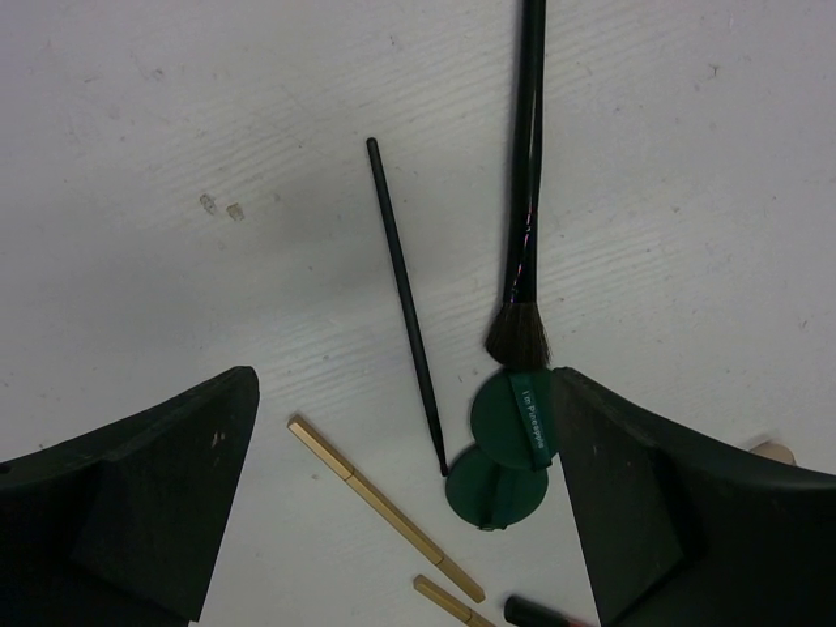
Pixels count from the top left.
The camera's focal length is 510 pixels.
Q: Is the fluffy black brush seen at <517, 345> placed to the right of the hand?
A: Yes.
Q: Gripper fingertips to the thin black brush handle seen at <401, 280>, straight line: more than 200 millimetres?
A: No.
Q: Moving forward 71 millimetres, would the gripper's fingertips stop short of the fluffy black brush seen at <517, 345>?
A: No.
